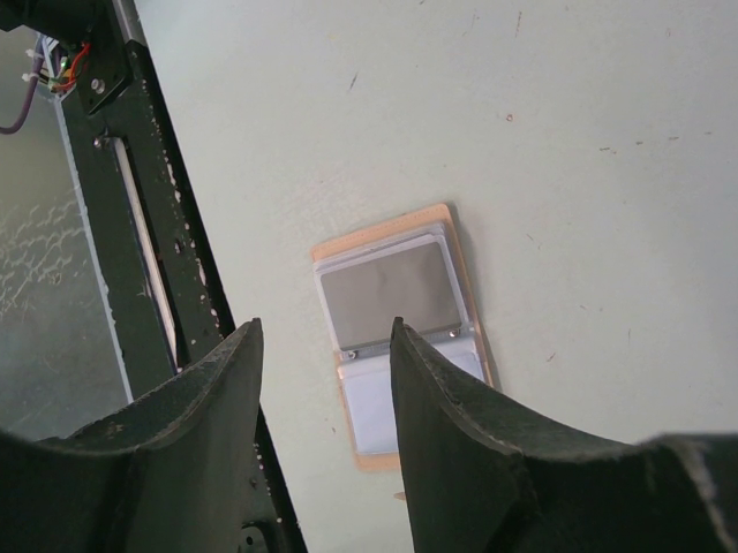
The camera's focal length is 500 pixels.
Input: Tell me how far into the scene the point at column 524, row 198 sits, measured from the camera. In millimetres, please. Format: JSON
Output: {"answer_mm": 301}
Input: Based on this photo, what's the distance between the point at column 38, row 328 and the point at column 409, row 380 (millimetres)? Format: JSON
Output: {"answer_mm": 535}
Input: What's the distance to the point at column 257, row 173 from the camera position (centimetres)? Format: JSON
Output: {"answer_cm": 39.1}
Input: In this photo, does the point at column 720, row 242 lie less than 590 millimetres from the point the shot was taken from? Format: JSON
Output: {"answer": true}
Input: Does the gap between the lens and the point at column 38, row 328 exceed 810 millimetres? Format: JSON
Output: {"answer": false}
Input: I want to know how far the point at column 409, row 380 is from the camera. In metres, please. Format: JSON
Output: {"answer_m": 0.114}
